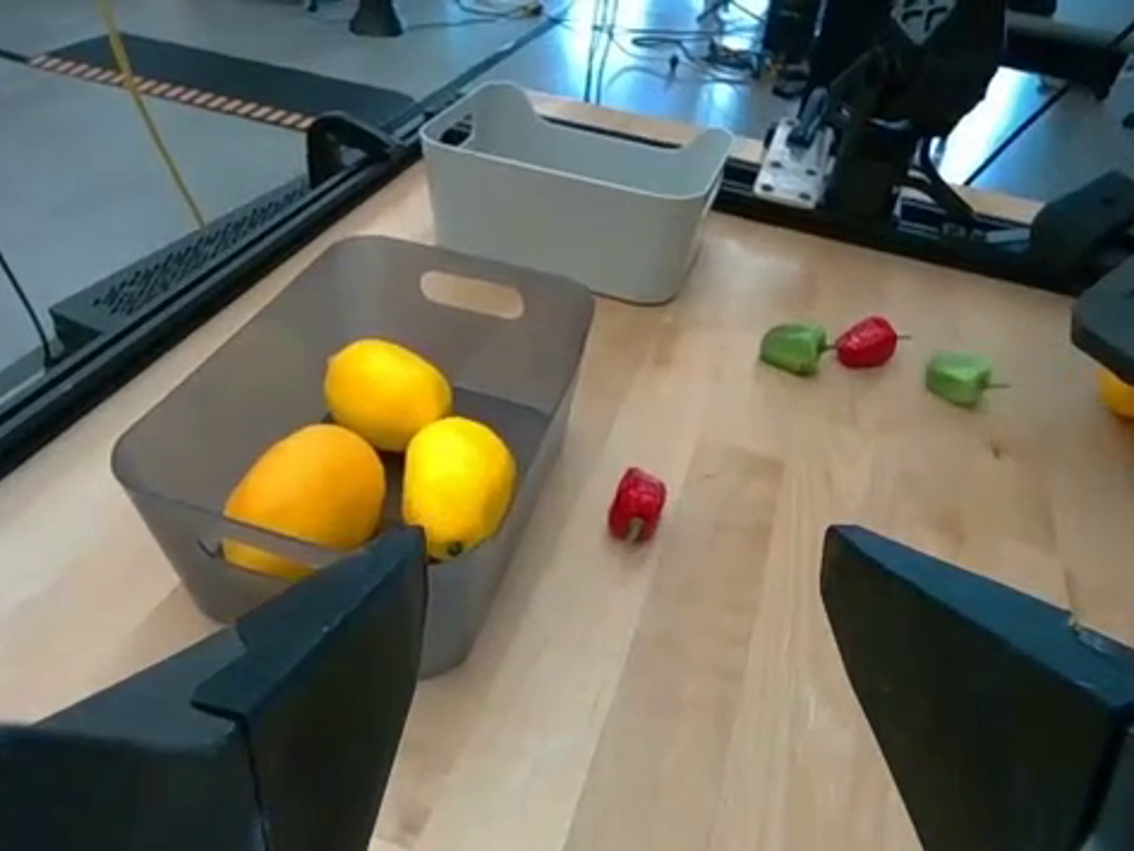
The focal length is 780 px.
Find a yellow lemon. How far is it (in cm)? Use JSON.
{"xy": [384, 384], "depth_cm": 36.1}
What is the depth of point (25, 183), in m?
2.297
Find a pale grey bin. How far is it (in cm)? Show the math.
Position in the image: (559, 200)
Edge pixels: (425, 161), (702, 221)
Span in pixels = sqrt((702 - 425)**2 + (221 - 161)**2) = 283 px
Real span ~ 18.1 cm
Depth = focal length * real span / span in pixels = 780 * 18.1 / 283 = 49.9 cm
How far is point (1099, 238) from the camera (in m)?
0.431
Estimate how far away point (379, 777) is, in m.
0.087
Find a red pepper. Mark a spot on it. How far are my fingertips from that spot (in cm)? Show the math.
Where the fingertips would meet: pixel (630, 576), depth ~ 11.0 cm
Red pepper: pixel (638, 492), depth ~ 35.8 cm
Forward = object depth - fingertip depth = 35.8 - 11.0 = 24.8 cm
Right of the fingertips ~ 2.7 cm
Down from the fingertips ~ 0.5 cm
Distance = sqrt(forward**2 + right**2 + down**2) = sqrt(24.8**2 + 2.7**2 + 0.5**2) = 25.0 cm
